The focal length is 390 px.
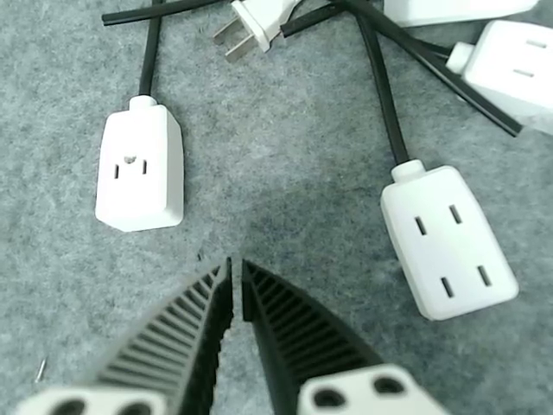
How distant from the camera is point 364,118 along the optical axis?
16.3cm

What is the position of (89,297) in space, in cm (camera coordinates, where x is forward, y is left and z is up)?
(17.1, 8.1, -3.9)

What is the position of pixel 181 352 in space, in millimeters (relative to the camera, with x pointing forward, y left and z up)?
(86, 21, -31)

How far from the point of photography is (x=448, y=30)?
6.43 inches

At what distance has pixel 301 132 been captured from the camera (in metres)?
0.17

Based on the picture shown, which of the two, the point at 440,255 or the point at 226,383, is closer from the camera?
the point at 440,255

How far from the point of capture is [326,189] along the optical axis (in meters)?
0.16

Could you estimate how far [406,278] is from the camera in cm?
14.9

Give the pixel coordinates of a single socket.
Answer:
[139,169]

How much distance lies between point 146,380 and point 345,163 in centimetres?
11.3

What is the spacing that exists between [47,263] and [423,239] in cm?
16.0

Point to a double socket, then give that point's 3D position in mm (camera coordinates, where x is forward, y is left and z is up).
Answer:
[445,238], at (130, -57, -10)

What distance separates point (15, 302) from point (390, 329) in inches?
6.44

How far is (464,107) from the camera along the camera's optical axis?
0.515 feet

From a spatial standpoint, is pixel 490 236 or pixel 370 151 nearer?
pixel 490 236

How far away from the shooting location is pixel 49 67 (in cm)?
19.6

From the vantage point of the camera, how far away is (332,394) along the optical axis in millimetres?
72

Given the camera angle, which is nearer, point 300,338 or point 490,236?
point 300,338

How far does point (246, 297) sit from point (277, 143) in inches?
2.93
